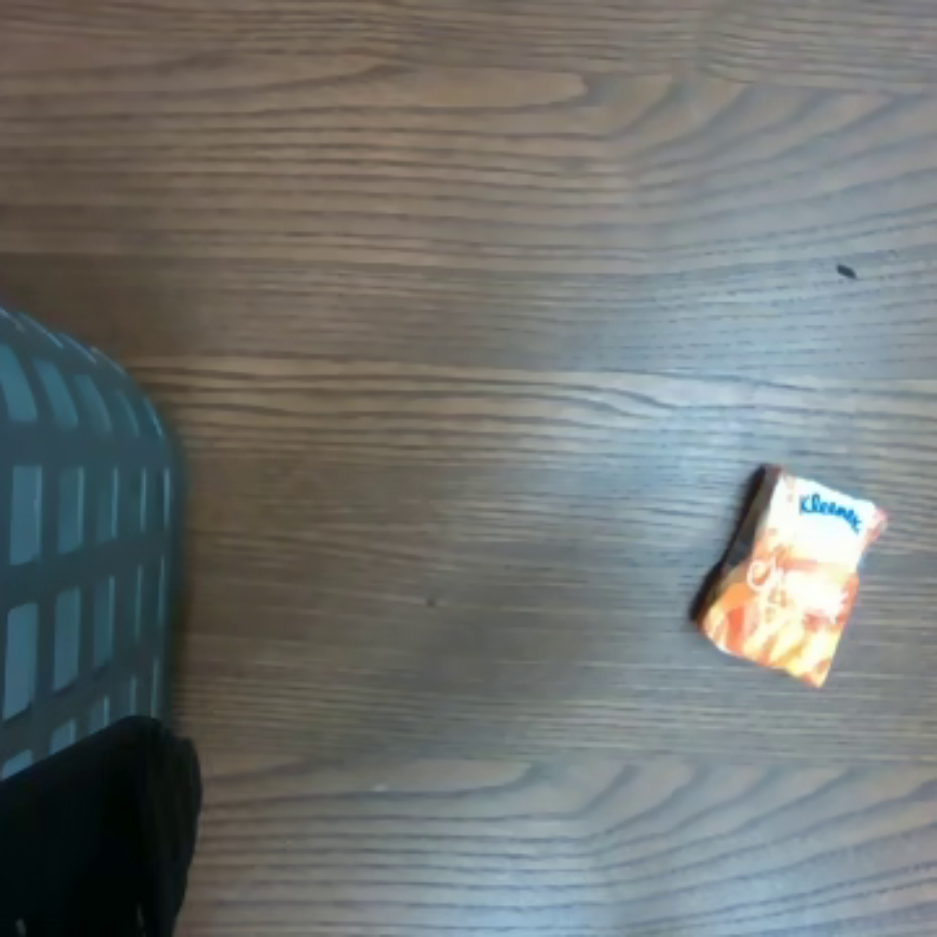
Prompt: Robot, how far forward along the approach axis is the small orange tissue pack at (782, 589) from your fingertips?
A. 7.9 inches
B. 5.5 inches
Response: A

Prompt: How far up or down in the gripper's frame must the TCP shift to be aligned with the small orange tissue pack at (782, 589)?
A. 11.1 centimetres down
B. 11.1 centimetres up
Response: A

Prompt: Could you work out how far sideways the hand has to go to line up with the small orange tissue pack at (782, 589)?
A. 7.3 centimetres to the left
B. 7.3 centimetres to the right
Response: B

